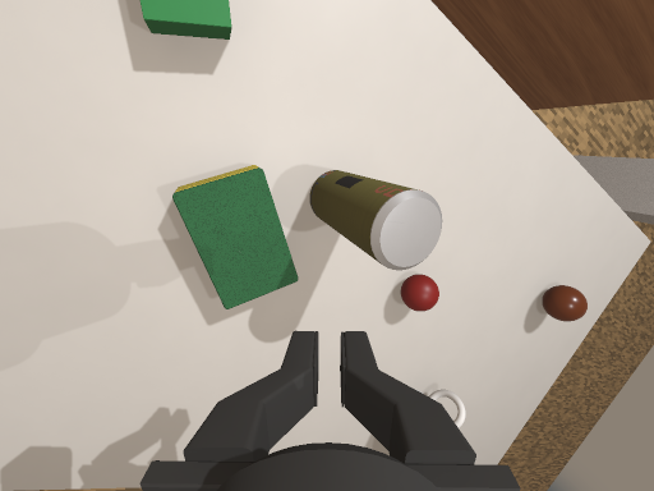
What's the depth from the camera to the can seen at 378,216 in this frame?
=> Roughly 6.8 inches from the viewpoint.
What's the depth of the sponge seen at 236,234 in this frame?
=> Roughly 9.5 inches from the viewpoint.
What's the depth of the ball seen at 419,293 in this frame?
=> Roughly 13.1 inches from the viewpoint.
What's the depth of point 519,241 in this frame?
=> Roughly 16.7 inches from the viewpoint.
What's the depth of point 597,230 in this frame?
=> Roughly 19.0 inches from the viewpoint.
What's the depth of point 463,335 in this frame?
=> Roughly 17.7 inches from the viewpoint.
